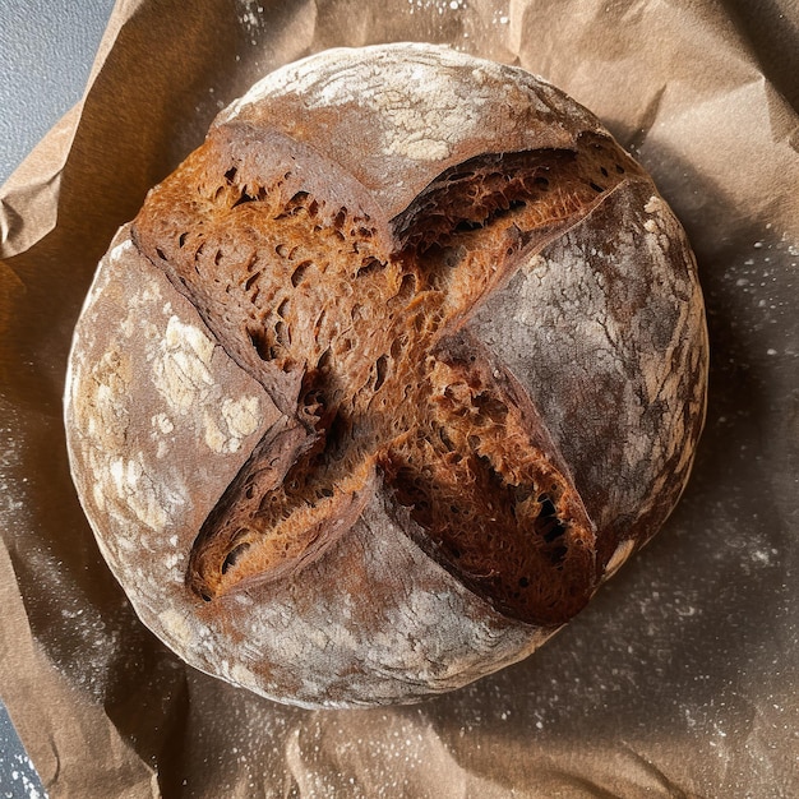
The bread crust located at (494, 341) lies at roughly 353 mm from the camera.
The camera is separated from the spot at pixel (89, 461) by 395 mm.
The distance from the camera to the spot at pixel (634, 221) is 376 mm.
